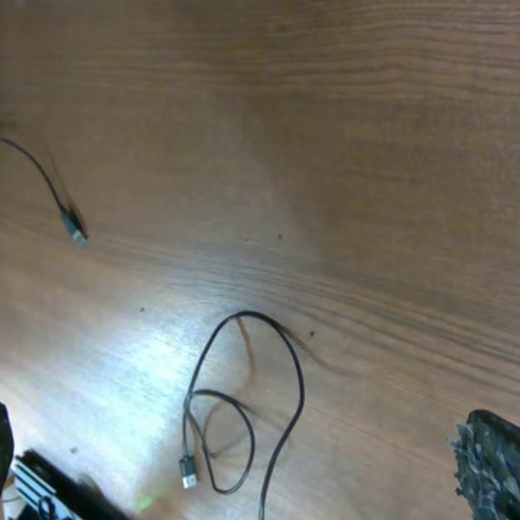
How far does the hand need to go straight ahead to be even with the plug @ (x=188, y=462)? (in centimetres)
26.1
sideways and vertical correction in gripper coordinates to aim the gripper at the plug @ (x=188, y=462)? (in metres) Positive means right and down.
[-0.052, 0.300]
